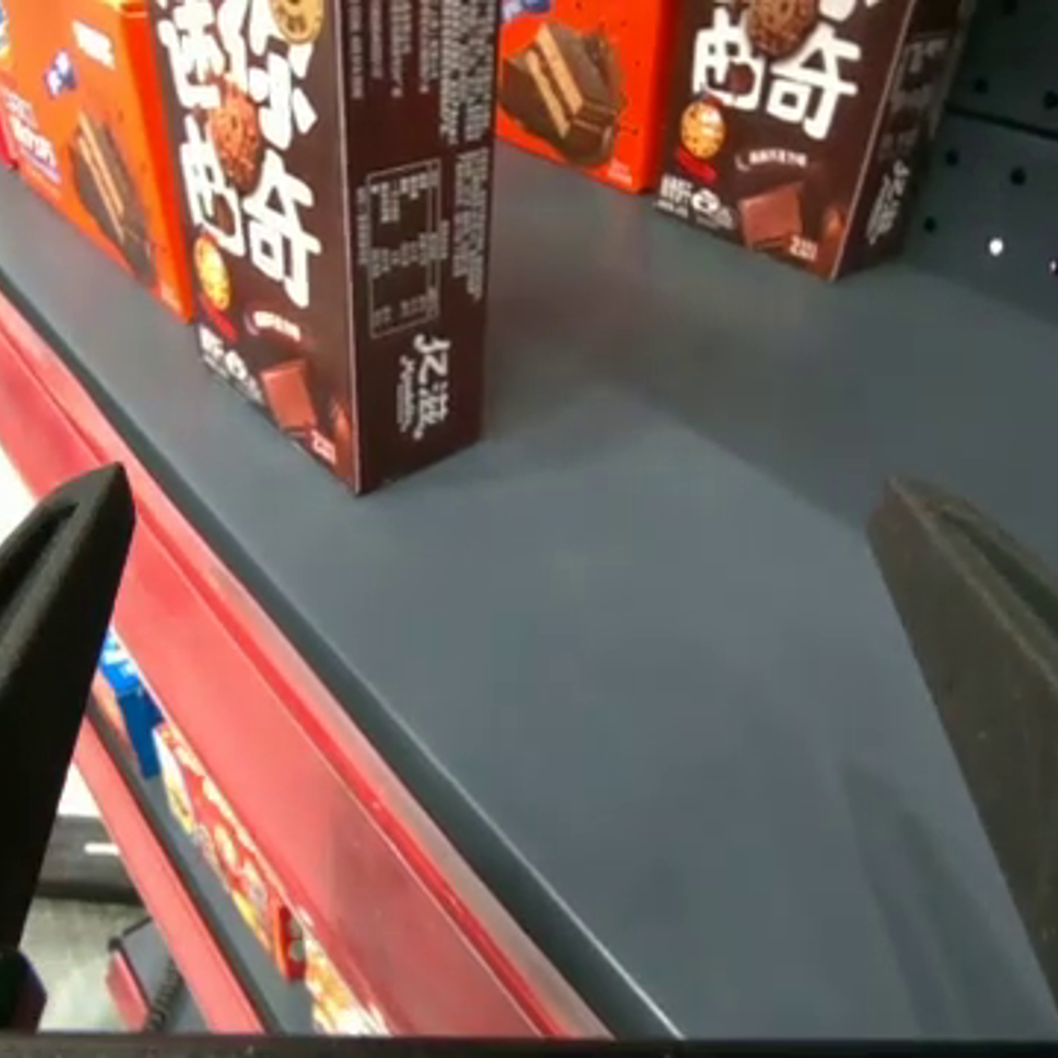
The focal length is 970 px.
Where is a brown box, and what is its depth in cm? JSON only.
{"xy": [806, 92], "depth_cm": 36.7}
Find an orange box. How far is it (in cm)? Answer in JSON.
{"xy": [583, 57], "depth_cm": 43.9}
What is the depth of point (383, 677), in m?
0.236
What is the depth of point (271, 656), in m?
0.241
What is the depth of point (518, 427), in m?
0.310
